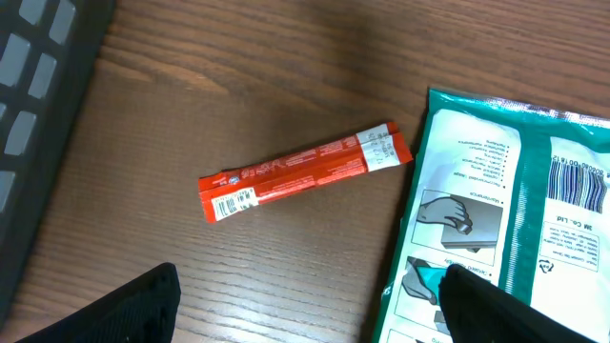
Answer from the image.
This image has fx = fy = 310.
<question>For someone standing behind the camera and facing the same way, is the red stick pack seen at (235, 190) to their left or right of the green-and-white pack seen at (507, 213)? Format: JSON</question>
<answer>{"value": "left"}</answer>
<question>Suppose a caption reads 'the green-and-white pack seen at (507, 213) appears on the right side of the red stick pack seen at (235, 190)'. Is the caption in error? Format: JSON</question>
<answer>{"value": "no"}</answer>
